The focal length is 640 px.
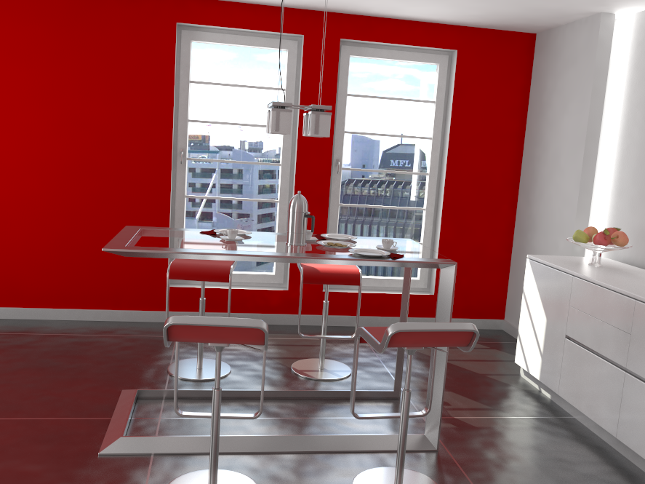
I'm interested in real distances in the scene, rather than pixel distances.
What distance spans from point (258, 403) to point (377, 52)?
3115 mm

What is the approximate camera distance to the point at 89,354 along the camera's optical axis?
4.45m

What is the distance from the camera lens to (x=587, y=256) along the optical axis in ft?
16.3

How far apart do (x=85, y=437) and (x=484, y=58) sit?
4224mm

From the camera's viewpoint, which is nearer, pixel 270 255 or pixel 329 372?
pixel 270 255

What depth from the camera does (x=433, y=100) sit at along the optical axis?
5564mm

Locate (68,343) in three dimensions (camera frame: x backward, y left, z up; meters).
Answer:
(-4.66, 1.83, -0.73)

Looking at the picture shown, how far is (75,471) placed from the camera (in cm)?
291

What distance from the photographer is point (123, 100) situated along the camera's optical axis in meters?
5.04

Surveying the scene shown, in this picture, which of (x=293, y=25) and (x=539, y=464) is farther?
(x=293, y=25)

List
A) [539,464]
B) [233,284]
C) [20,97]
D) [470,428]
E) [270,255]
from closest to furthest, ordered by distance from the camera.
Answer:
[270,255], [539,464], [470,428], [20,97], [233,284]

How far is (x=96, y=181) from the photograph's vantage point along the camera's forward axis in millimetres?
5100

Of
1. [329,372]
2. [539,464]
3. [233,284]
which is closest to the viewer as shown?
[539,464]

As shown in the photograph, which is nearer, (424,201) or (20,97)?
(20,97)

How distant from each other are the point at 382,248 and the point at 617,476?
64.4 inches

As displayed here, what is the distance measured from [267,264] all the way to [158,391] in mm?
1955

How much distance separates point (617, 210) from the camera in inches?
183

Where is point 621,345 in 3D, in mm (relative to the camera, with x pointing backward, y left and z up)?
(-3441, -1594, -551)

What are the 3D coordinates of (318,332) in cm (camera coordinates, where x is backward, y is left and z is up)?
(-535, 3, -75)

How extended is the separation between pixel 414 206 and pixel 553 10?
1.91 m

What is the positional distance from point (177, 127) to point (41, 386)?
233 cm

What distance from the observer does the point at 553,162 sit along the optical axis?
5.13 metres

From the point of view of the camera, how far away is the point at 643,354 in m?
3.27
